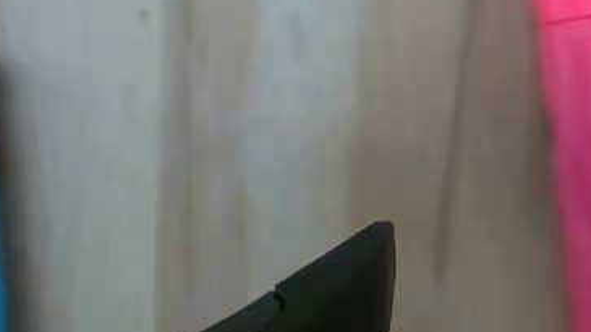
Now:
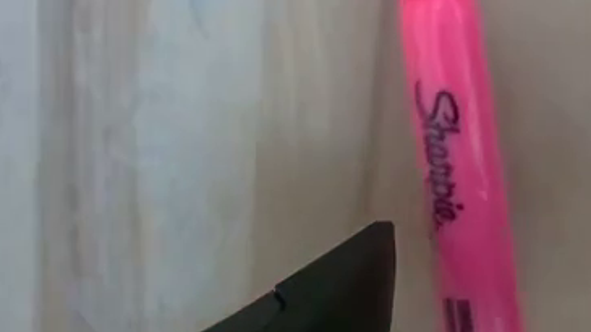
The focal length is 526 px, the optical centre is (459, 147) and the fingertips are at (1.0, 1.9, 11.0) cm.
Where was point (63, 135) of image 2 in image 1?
[180, 147]
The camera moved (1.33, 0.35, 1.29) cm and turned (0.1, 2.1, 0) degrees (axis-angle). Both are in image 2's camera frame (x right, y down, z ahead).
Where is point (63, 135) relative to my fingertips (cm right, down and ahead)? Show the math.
Same point in image 1: (180, 147)
Lens distortion: small
Corrected for the turn = (180, 147) rotated by (-0.1, -2.1, 0) degrees = (155, 148)
Disparity in x = 155 - 63 = 92 px
Pixels from centre = 155 - 459 = -304 px
Depth = (focal length * move right - pixels from centre * move ahead) / disparity = (526 * 1.33 - (-304) * 1.29) / 92 = (699.58 - (-392.16)) / 92 = 1091.74 / 92 = 11.9 cm
Right of the camera = (x - centre x) * depth / focal length = (63 - 459) * 11.9 / 526 = -9.0 cm
Down from the camera = (y - centre y) * depth / focal length = (135 - 147) * 11.9 / 526 = -0.3 cm
From the fingertips = (right, down, depth) - fingertips = (-9.0, -0.3, 11.9) - (1.0, 1.9, 11.0) = (-10.0, -2.2, 0.9) cm
Between the fingers? no
